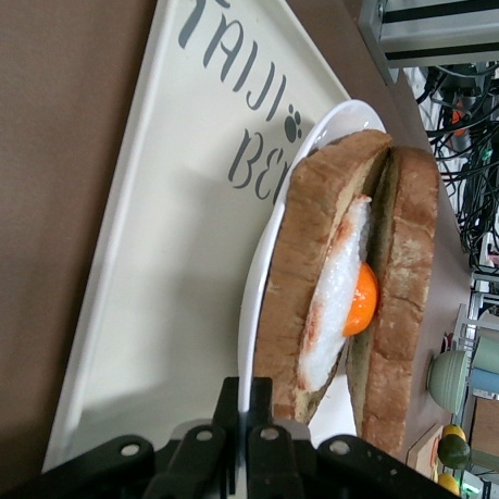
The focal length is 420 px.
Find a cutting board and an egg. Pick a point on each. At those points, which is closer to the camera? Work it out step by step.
Cutting board: at (423, 460), depth ≈ 75.9 cm
Egg: at (346, 295), depth ≈ 16.5 cm
Comparison: 16.5 < 75.9
Answer: egg
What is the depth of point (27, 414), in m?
0.121
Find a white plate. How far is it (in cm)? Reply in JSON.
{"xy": [350, 117], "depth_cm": 19.4}
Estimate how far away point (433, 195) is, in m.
0.185
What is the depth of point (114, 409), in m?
0.144
